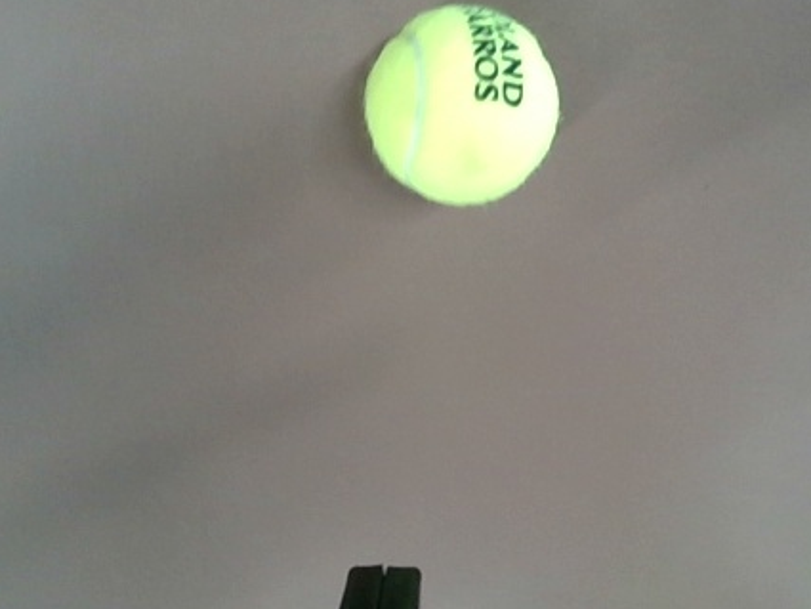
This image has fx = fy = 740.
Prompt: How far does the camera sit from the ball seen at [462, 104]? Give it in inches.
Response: The ball seen at [462, 104] sits about 9.8 inches away.

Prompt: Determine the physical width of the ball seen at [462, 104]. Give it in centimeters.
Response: My estimate is 7.2 centimeters.

